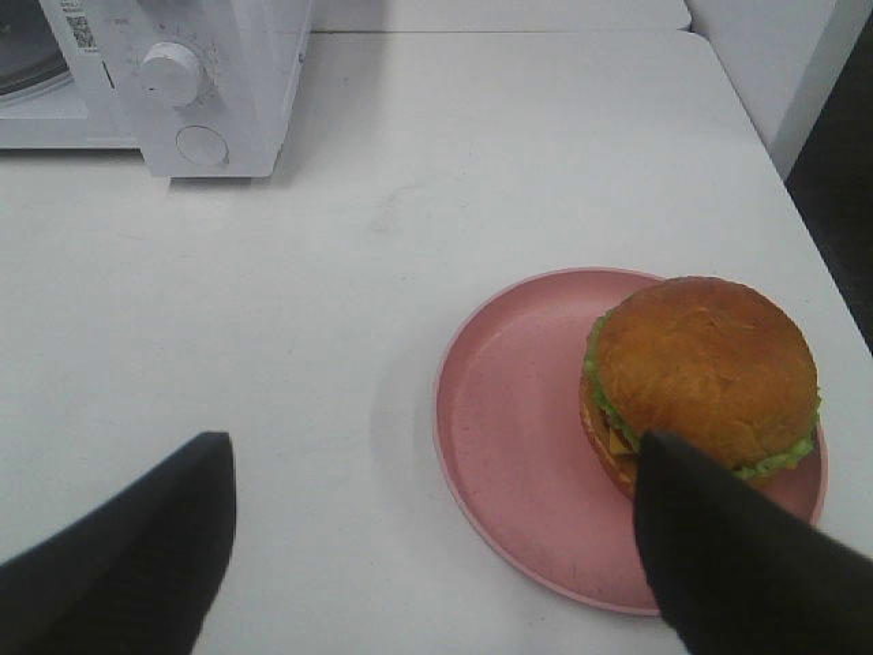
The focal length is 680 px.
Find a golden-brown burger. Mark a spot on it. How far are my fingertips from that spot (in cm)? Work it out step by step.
Where the fingertips would meet: at (438, 478), depth ≈ 12.0 cm
Golden-brown burger: at (701, 374), depth ≈ 29.8 cm
Forward = object depth − fingertip depth = 29.8 − 12.0 = 17.8 cm
Right of the fingertips ≈ 11.5 cm
Down from the fingertips ≈ 0.0 cm
Straight-line distance = √(forward² + right² + down²) = √(17.8² + 11.5² + 0.0²) = 21.2 cm
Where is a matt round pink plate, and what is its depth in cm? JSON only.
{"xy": [512, 438], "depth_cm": 38.0}
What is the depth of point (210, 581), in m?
0.104
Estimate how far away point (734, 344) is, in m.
0.300
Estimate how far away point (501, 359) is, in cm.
41.1
